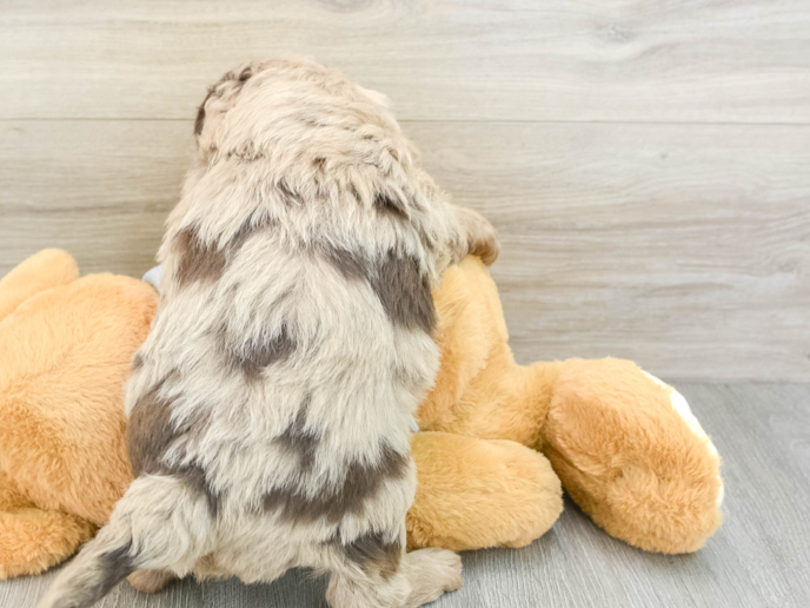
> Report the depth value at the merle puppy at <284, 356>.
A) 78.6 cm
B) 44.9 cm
B
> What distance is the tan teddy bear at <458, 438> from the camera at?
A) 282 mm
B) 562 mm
B
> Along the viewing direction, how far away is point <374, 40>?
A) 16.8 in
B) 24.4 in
B
